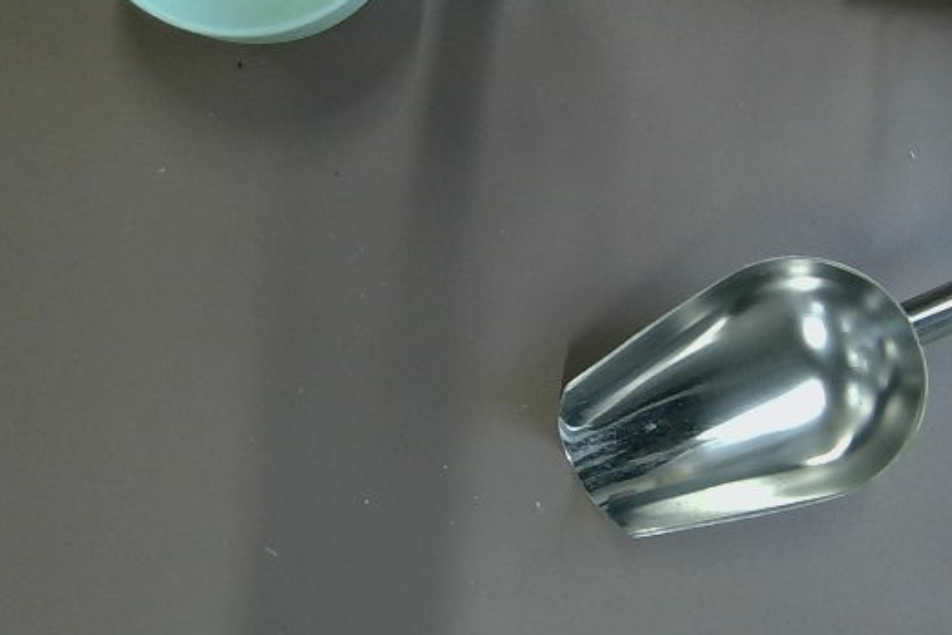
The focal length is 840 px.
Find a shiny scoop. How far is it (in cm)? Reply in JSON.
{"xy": [774, 389], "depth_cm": 34.7}
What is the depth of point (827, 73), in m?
0.373
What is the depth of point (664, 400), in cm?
35.4
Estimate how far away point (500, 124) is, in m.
0.374
